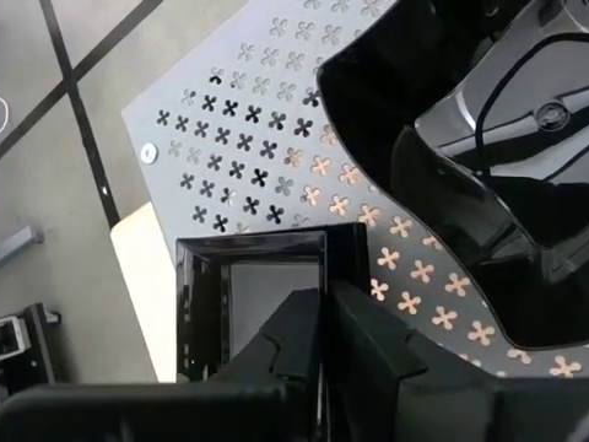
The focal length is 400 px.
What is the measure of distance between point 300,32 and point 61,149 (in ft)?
5.78

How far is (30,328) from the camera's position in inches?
56.53

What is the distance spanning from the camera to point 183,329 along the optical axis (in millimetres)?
124

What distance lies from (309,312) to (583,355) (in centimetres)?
8.3

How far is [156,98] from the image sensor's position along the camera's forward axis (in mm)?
178

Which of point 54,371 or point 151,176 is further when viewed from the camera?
point 54,371

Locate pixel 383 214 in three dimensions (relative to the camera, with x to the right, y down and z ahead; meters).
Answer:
(0.030, -0.002, 0.135)

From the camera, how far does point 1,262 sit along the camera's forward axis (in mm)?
1697

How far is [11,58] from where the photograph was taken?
188.7 cm

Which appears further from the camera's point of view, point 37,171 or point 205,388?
point 37,171

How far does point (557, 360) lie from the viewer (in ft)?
0.37

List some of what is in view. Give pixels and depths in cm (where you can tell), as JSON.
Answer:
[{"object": "square plate", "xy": [255, 295], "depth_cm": 12.7}, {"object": "stacked plates", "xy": [524, 184]}]

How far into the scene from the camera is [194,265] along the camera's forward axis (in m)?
0.13

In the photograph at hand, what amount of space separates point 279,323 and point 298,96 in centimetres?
9.7

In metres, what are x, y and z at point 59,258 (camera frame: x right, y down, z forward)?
(-0.950, 0.151, 1.565)

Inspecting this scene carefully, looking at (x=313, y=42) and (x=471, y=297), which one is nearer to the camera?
(x=471, y=297)

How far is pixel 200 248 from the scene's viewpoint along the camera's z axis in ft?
0.40

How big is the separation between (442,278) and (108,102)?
1.68 metres
